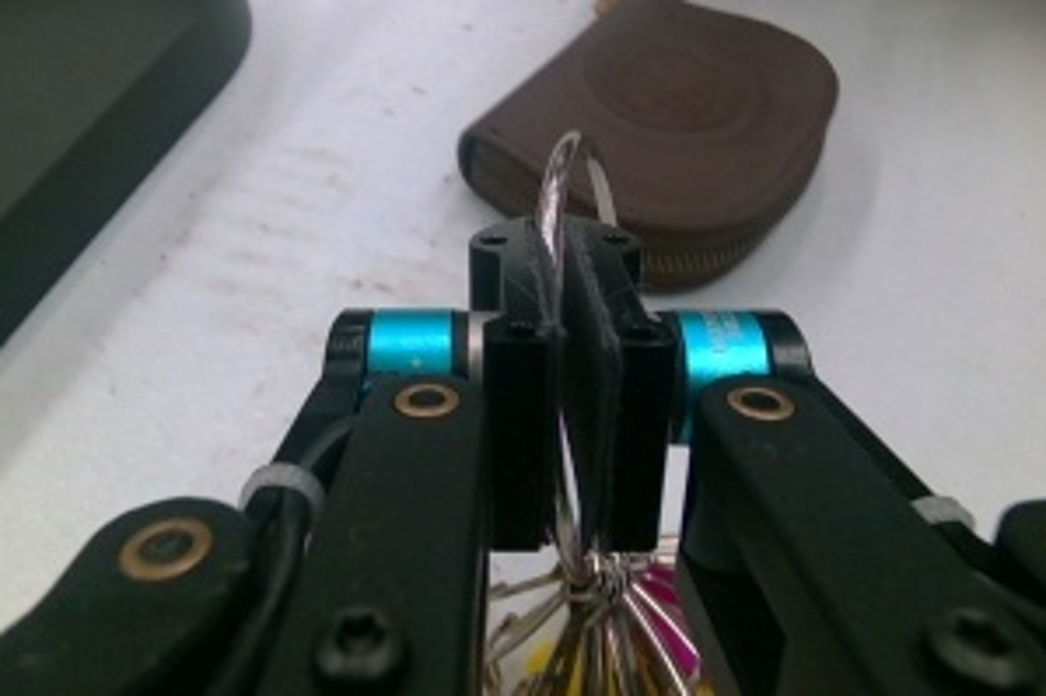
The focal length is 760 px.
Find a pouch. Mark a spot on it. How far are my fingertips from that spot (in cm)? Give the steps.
Where the fingertips would meet: pixel (548, 326), depth ≈ 11.4 cm
Pouch: pixel (697, 92), depth ≈ 22.3 cm
Ahead = object depth - fingertip depth = 22.3 - 11.4 = 10.9 cm
Right of the fingertips ≈ 5.3 cm
Down from the fingertips ≈ -6.1 cm
Total distance = √(ahead² + right² + down²) = √(10.9² + 5.3² + (-6.1)²) = 13.6 cm
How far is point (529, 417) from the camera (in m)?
0.09
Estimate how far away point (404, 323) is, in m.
0.09
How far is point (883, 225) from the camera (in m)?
0.23
